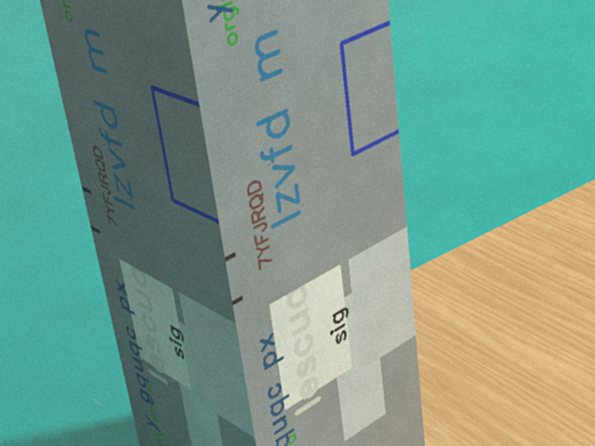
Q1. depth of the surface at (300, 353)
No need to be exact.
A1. around 0.36 meters

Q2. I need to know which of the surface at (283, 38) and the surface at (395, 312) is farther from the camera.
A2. the surface at (395, 312)

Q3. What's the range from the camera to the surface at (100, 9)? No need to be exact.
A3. around 0.33 meters

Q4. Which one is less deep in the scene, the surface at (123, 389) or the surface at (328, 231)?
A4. the surface at (328, 231)

